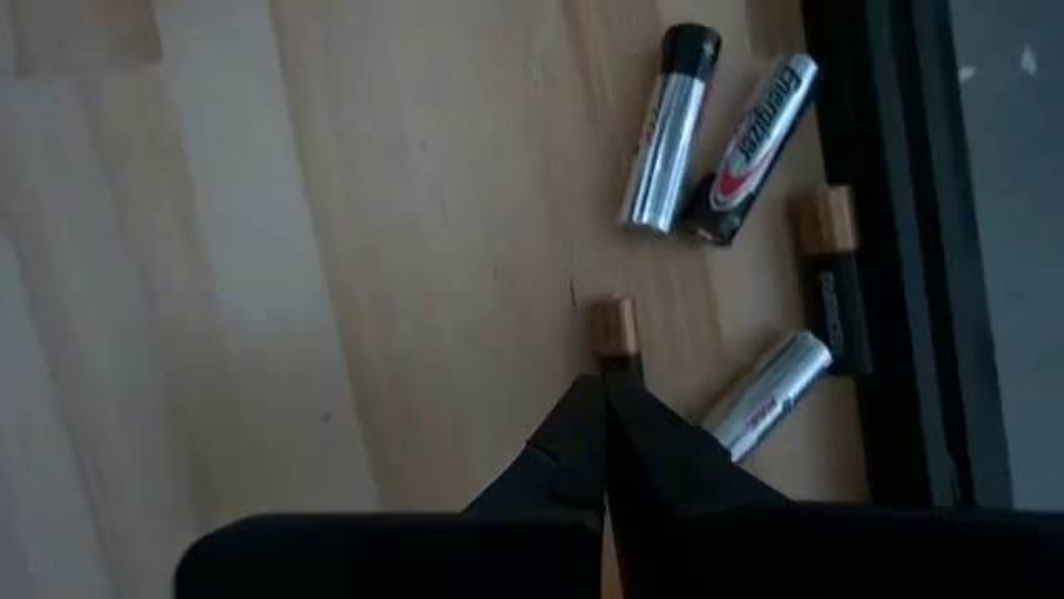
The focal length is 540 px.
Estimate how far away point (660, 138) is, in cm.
12.4
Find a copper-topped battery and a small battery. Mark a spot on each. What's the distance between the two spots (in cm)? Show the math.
Copper-topped battery: pixel (825, 213), depth: about 13.4 cm
Small battery: pixel (655, 192), depth: about 12.4 cm
Offset across the image: about 4.5 cm
Depth offset = 13.4 - 12.4 = 1.0 cm
Straight-line distance = sqrt(offset across the image^2 + depth offset^2) = sqrt(4.5^2 + 1.0^2) = 4.6 cm
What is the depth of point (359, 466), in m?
0.123
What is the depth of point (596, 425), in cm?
8.0
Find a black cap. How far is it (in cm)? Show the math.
Location: (692, 40)
Edge pixels: (662, 44), (717, 55)
Apparent size = sqrt((717 - 662)^2 + (55 - 44)^2) = 56 px
Actual size: about 1.3 cm
Depth = focal length * actual size / apparent size = 540 * 1.3 / 56 = 12.5 cm
